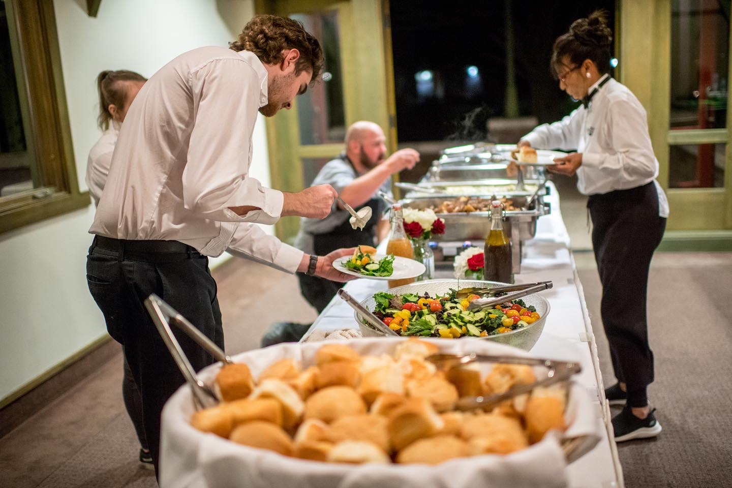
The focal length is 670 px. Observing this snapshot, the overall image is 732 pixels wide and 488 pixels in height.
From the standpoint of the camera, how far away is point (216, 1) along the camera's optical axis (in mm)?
4898

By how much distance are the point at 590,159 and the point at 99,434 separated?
208 cm

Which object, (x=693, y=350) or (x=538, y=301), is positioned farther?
(x=693, y=350)

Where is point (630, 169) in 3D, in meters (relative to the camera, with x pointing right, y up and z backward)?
(0.84, 0.24, -2.15)

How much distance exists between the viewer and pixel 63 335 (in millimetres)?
3037

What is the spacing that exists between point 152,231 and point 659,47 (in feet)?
14.1

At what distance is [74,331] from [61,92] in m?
1.09

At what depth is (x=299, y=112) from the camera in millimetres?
5449

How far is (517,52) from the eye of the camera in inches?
235

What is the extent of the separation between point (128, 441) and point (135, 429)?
85mm

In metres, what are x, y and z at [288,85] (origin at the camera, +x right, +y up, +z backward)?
(-0.17, 0.35, -1.49)

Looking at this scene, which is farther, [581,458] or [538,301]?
[538,301]

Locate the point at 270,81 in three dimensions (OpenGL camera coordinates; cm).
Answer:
(-21, 35, -146)

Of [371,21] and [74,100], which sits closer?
[74,100]

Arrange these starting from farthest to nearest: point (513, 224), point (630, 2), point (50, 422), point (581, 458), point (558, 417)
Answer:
point (630, 2)
point (50, 422)
point (513, 224)
point (581, 458)
point (558, 417)

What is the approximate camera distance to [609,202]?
2279 millimetres

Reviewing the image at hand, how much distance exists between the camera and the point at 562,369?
30.7 inches

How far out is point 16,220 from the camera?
2.71m

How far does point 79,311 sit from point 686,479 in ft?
8.54

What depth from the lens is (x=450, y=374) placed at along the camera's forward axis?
0.81 m

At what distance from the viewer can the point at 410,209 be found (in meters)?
2.34

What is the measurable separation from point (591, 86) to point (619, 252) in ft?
1.93

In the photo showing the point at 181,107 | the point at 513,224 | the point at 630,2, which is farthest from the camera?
the point at 630,2
